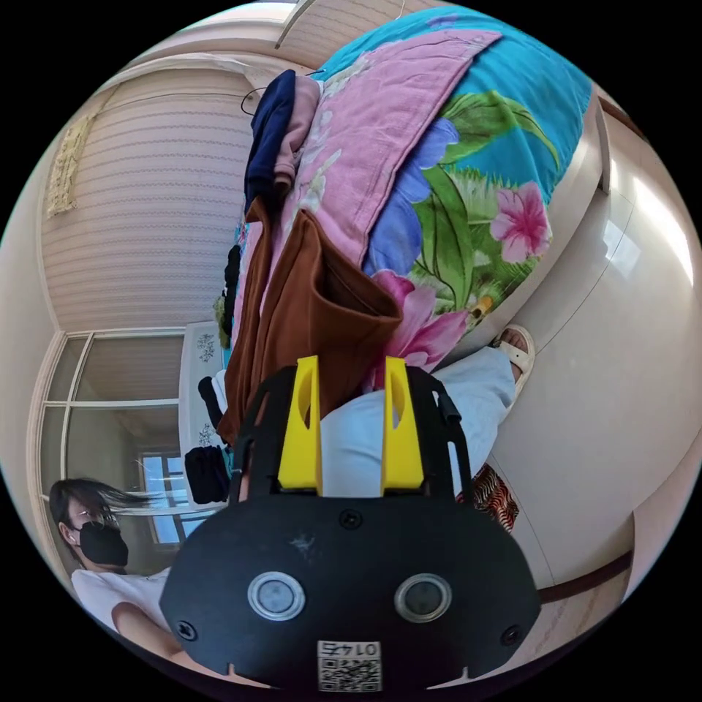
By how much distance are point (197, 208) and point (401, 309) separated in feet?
6.289

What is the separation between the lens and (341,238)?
0.486ft

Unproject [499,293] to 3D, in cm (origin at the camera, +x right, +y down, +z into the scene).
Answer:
(12.0, -5.4, 13.7)

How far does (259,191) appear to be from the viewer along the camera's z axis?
0.218m

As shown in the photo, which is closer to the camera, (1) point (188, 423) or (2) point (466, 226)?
(2) point (466, 226)

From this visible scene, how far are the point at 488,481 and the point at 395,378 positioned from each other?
57.8 cm

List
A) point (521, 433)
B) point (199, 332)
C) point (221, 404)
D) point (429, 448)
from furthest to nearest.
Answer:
point (199, 332), point (221, 404), point (521, 433), point (429, 448)

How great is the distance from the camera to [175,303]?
1513 mm

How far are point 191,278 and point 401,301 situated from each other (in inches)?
83.56

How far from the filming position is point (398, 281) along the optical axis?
0.136 m

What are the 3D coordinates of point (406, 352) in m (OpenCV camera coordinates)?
(0.046, -0.006, 0.169)

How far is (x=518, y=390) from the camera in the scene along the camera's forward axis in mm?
403

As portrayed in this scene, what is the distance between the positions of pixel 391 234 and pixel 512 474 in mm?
635

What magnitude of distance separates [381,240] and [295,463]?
0.449 feet

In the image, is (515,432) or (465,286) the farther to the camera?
(515,432)

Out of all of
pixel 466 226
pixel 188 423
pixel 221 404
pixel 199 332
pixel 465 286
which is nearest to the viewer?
pixel 466 226

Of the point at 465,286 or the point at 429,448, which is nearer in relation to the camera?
the point at 429,448

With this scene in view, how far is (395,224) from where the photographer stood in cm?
11.5

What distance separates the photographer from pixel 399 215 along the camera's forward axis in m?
0.110

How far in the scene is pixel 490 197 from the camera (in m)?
0.088

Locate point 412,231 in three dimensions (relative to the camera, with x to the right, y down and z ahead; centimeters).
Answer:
(3.8, -8.1, 11.2)

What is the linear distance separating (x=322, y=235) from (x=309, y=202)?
74mm

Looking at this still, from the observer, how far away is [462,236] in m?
0.108
